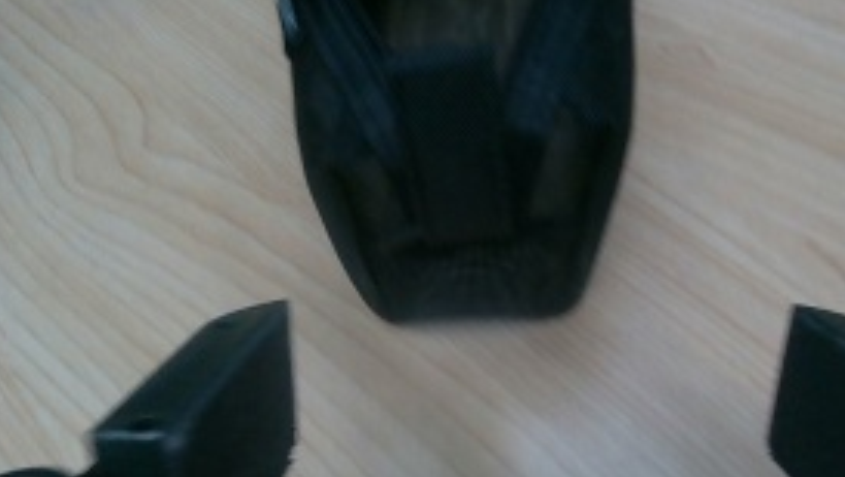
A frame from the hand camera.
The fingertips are 50 millimetres off the work surface.
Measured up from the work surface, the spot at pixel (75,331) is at 0 millimetres.
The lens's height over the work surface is 144 millimetres.
